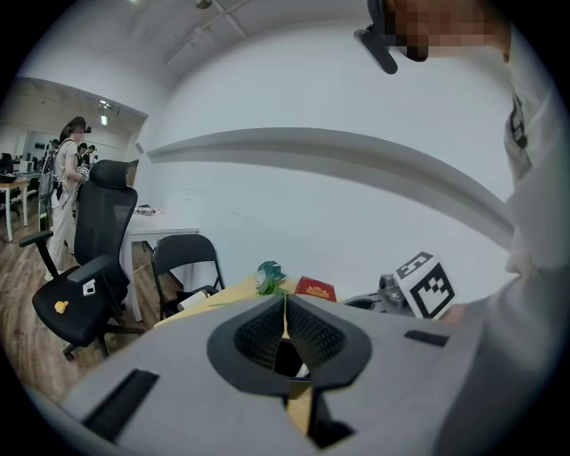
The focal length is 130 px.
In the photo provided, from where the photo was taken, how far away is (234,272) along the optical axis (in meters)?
0.907

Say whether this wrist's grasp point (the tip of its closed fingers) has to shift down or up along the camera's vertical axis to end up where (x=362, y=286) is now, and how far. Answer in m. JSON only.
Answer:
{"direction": "down", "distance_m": 0.249}

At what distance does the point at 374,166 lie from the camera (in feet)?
1.857

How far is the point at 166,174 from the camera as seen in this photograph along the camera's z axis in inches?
53.08

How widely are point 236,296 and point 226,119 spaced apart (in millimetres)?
1047

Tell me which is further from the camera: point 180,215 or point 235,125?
point 180,215

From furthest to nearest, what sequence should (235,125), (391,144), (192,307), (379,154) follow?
(235,125)
(379,154)
(391,144)
(192,307)

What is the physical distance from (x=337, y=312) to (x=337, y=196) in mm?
652

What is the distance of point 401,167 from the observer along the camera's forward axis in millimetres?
514

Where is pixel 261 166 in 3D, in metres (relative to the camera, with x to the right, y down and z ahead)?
(-0.152, -0.389, 0.804)

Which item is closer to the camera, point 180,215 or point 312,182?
point 312,182

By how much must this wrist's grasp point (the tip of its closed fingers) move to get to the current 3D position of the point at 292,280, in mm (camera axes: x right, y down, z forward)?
(33, 239, 612)

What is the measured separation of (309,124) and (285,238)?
0.593 meters

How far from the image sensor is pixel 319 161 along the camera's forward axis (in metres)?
0.670

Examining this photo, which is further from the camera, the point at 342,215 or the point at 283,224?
the point at 283,224

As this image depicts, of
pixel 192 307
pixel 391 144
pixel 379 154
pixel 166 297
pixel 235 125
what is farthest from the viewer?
pixel 166 297

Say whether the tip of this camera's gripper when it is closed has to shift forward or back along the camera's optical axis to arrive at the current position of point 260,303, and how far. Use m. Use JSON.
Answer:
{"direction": "back", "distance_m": 0.022}

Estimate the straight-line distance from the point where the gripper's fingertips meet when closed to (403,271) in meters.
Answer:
0.173

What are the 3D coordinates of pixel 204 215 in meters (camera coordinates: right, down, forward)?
(-0.673, -0.100, 1.019)

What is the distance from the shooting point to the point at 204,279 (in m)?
1.053

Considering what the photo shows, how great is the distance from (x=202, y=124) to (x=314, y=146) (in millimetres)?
932

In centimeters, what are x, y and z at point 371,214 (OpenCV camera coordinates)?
(42.0, -6.7, 58.5)

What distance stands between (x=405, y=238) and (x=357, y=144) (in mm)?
506

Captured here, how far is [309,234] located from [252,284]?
378 millimetres

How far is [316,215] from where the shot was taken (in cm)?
68.5

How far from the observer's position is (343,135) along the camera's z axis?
0.501 meters

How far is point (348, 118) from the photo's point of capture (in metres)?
0.455
